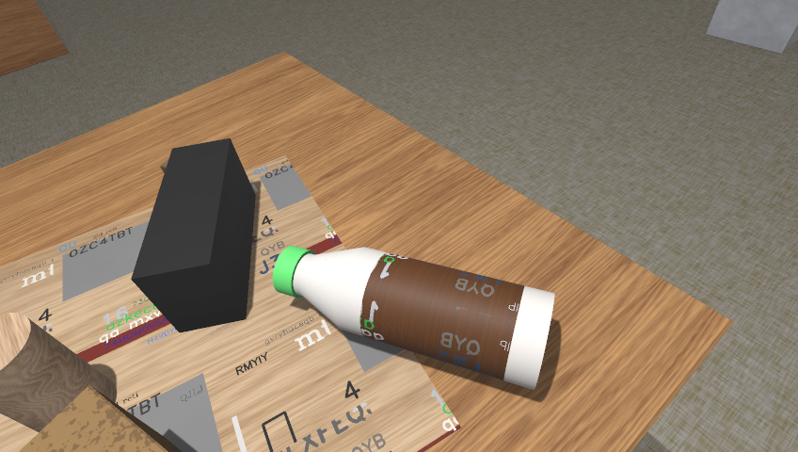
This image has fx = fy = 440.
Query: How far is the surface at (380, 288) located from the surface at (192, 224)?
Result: approx. 4.9in
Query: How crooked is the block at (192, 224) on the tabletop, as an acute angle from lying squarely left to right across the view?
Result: approx. 80°
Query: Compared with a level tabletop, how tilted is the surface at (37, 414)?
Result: approx. 90°
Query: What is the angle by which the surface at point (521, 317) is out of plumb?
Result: approx. 77°
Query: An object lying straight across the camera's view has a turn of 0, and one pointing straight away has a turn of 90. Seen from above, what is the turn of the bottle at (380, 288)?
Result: approx. 21°
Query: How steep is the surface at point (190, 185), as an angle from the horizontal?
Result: approx. 0°
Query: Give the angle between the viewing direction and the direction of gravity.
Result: approx. 44°
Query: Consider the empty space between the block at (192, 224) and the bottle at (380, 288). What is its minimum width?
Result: approx. 1.0in
